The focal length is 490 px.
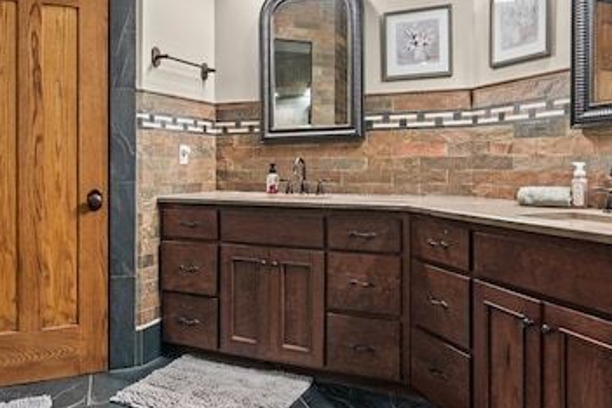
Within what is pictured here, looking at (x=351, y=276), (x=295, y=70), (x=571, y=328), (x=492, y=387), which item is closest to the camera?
(x=571, y=328)

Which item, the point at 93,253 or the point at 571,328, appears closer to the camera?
the point at 571,328

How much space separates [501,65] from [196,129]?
178 cm

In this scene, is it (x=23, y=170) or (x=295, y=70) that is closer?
(x=23, y=170)

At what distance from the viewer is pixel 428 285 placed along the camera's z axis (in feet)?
6.74

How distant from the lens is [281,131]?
117 inches

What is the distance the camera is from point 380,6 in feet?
9.01

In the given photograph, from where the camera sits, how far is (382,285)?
88.0 inches

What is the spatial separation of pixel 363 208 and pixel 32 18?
1.84m

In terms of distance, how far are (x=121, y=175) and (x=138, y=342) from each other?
34.5 inches

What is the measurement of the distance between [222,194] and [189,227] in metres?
0.37

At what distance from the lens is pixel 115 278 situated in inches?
101

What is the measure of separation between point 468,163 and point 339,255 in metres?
0.91

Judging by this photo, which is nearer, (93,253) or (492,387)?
(492,387)

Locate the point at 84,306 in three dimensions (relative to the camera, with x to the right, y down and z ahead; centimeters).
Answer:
(-111, 51, 255)

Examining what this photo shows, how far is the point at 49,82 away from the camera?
2418 mm

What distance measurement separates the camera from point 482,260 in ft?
5.70

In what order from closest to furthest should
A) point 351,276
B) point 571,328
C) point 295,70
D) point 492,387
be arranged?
point 571,328 < point 492,387 < point 351,276 < point 295,70

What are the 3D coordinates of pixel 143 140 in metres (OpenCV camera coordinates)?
(-0.86, -0.34, 2.61)

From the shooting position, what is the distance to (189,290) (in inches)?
105

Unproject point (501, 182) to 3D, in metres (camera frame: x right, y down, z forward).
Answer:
(0.99, -0.12, 2.46)

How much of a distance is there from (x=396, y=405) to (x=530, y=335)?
884mm

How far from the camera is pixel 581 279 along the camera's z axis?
53.5 inches
